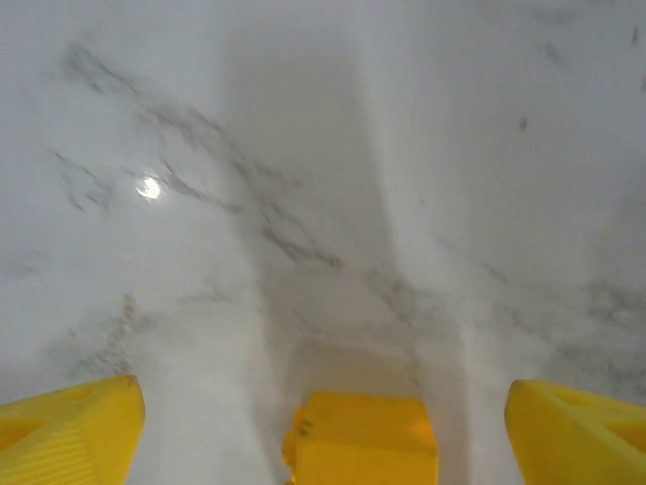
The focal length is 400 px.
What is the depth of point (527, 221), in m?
0.128
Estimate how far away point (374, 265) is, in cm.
13.4
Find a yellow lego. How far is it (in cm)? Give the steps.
Pixel: (348, 439)
Opposite edges: (285, 438), (434, 438)
Size in pixels = 434 - 285 = 149 px
Real size ≈ 4.3 cm
Distance = focal length · real size / size in pixels = 400 · 4.3 / 149 = 11.5 cm
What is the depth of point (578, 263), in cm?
12.6
